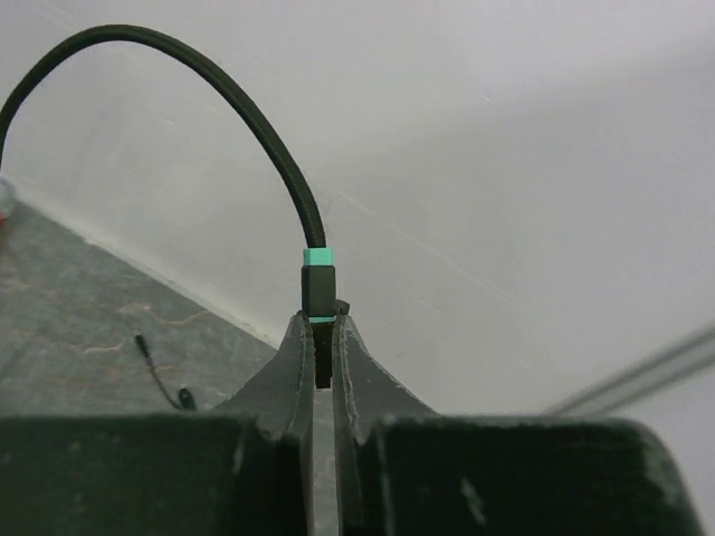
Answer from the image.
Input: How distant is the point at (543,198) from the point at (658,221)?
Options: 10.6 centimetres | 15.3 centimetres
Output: 10.6 centimetres
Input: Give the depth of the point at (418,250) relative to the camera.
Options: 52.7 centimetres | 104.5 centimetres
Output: 52.7 centimetres
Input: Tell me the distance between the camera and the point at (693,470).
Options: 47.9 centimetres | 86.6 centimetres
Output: 47.9 centimetres
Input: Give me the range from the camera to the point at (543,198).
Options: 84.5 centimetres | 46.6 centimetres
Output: 46.6 centimetres
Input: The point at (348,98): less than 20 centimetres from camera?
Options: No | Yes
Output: No
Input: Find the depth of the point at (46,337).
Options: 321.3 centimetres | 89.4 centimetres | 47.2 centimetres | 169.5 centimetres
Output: 47.2 centimetres
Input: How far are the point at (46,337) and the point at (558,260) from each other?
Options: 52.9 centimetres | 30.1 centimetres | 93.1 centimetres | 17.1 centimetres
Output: 52.9 centimetres
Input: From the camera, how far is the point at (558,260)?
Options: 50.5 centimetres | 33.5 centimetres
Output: 50.5 centimetres
